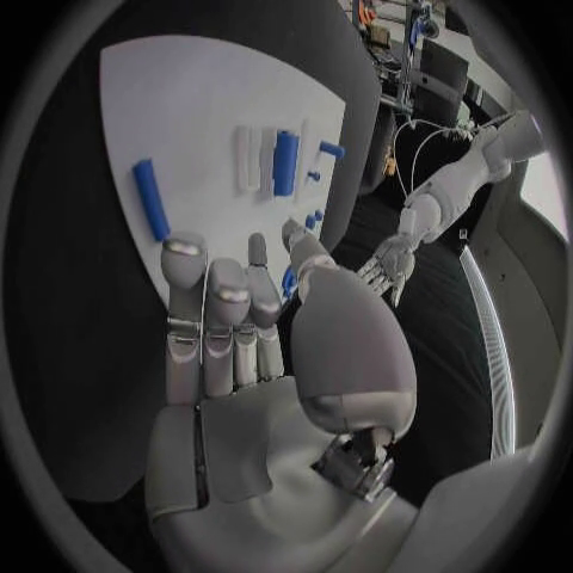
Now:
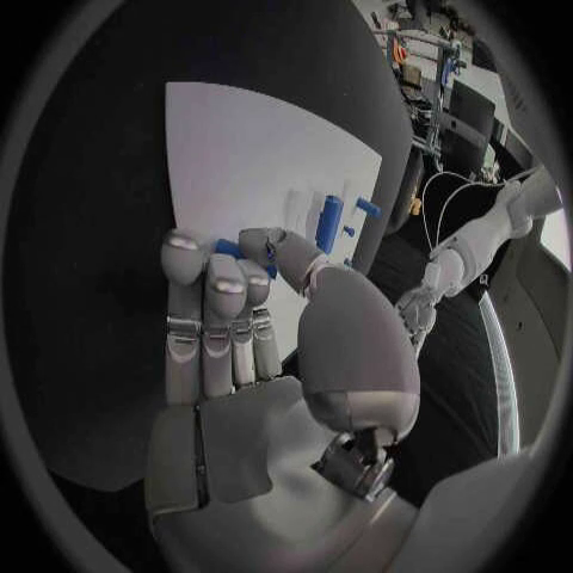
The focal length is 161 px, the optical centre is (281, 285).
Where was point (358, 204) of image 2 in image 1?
[322, 148]
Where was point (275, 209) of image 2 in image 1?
[221, 148]
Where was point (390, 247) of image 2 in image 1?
[368, 208]
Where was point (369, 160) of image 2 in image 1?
[330, 103]
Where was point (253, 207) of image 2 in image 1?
[195, 147]
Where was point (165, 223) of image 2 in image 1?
[104, 178]
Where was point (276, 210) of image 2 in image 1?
[222, 150]
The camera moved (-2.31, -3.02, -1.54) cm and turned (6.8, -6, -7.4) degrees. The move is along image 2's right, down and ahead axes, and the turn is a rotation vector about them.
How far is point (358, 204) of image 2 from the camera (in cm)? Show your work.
In image 1: (322, 148)
Lens distortion: too large to triangulate
Depth: about 25.4 cm
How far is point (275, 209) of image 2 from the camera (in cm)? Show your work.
In image 1: (221, 148)
Lens distortion: too large to triangulate
Depth: about 15.2 cm
